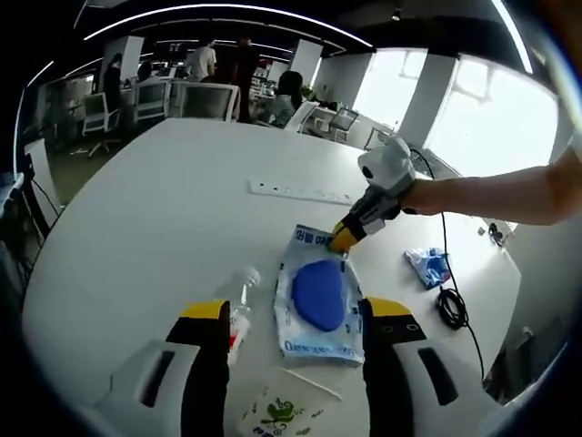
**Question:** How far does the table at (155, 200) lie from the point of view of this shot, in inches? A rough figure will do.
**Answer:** The table at (155, 200) sits about 12 inches away.

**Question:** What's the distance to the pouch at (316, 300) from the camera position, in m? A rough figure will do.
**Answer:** The camera is 0.24 metres from the pouch at (316, 300).

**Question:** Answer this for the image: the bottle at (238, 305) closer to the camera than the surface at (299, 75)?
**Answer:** Yes

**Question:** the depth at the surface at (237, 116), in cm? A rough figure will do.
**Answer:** Depth: 153 centimetres.

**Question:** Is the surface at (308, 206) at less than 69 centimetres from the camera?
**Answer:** Yes

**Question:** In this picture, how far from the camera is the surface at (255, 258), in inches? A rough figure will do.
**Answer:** 11 inches from the camera.

